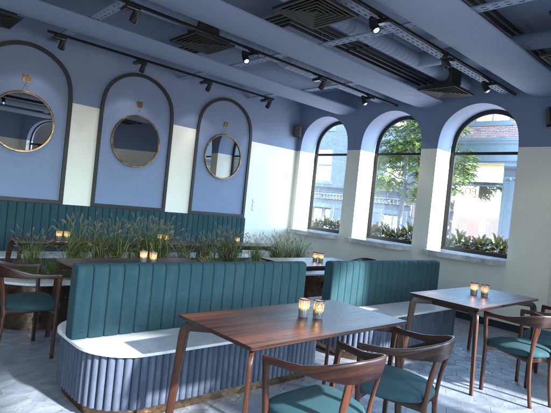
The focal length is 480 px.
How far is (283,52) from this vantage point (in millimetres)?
6027

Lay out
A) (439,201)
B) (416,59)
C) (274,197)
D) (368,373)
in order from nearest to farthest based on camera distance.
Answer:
(368,373)
(416,59)
(439,201)
(274,197)

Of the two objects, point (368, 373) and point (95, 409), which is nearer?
point (368, 373)

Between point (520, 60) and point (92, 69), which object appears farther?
point (92, 69)

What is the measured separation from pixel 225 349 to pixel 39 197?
15.6ft

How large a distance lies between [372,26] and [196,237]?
5.25 meters

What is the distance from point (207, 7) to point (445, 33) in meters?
2.44

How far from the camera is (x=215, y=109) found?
889 cm

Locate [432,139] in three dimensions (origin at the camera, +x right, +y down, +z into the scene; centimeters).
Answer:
(265, -113, 804)

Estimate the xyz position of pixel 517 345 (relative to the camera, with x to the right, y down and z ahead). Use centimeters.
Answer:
(210, 121, 414)

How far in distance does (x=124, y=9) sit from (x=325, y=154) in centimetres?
605

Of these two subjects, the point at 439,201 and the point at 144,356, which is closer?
the point at 144,356

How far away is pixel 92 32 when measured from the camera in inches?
235

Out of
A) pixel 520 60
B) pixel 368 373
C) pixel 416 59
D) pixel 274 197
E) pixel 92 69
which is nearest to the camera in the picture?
pixel 368 373

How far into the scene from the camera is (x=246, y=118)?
9.39 metres

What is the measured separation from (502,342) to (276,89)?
5.33 metres

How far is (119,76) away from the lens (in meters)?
7.58

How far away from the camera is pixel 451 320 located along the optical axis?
587cm

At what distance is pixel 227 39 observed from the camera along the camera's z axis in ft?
19.6

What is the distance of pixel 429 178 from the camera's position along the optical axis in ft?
26.4

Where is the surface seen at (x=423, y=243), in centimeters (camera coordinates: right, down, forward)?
(249, 62, 803)

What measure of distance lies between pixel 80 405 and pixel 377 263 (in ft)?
11.2

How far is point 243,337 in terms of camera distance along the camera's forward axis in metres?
2.55
